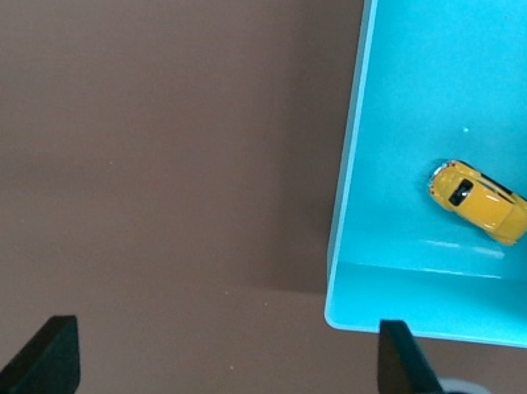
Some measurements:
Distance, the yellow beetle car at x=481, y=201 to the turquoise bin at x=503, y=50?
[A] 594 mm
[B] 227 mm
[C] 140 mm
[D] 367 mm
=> C
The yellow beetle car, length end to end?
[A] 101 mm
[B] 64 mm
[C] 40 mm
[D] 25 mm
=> A
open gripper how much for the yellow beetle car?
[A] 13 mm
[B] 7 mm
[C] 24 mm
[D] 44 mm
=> D
